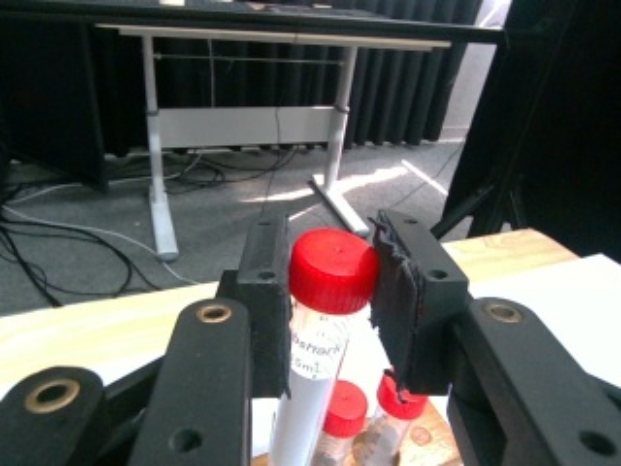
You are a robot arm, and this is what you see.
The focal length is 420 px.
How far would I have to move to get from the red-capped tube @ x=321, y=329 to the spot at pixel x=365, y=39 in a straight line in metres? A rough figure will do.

1.1 m

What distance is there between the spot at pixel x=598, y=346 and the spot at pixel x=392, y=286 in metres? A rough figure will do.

0.4 m

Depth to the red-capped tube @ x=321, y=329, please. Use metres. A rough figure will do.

0.1 m

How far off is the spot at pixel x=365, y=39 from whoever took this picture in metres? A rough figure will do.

1.1 m

